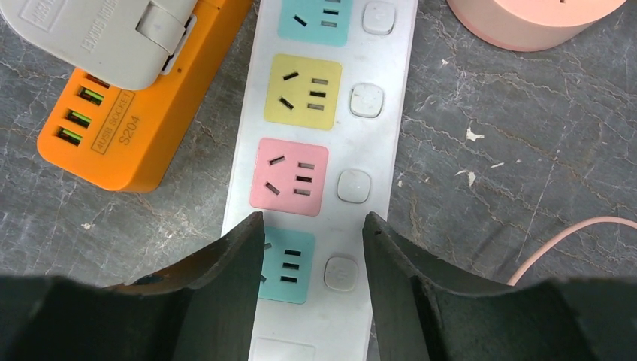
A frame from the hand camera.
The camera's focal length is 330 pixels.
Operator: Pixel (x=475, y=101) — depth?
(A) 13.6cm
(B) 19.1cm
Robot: (B)
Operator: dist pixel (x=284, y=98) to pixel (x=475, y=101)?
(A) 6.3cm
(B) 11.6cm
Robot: (B)
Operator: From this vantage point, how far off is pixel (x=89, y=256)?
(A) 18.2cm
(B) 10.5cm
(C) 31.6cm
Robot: (A)
